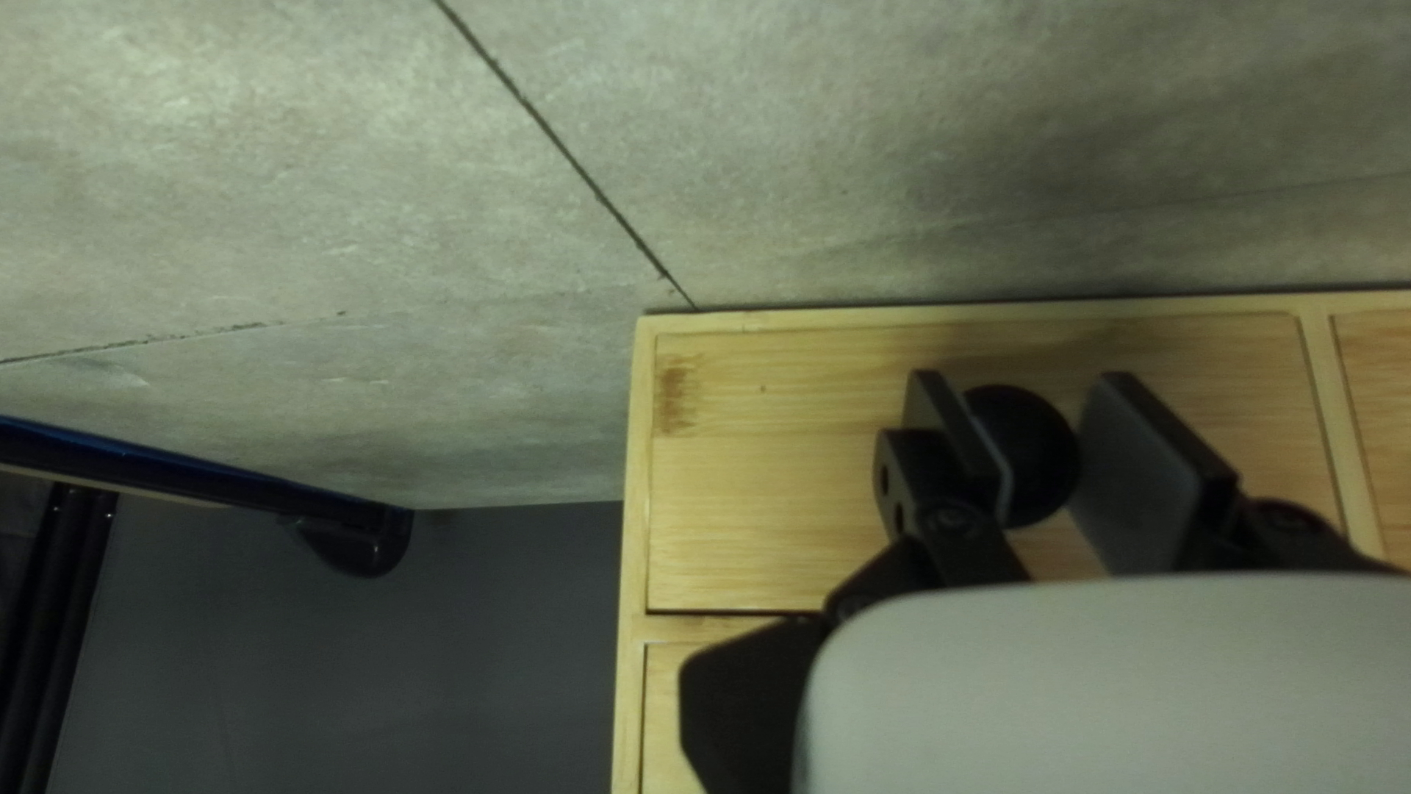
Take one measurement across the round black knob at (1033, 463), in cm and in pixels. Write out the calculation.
Actual span: about 2.8 cm
Edges: (1011, 385), (1048, 516)
Span in the image = sqrt((1048 - 1011)^2 + (516 - 385)^2) = 136 px
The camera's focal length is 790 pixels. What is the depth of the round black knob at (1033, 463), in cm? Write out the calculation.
Depth = focal length * actual span / span in the image = 790 * 2.8 / 136 = 16.3 cm
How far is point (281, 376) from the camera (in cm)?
27.3
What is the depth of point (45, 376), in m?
0.274
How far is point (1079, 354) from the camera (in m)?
0.191
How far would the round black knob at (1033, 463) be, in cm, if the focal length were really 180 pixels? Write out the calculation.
Depth = focal length * actual span / span in the image = 180 * 2.8 / 136 = 3.7 cm
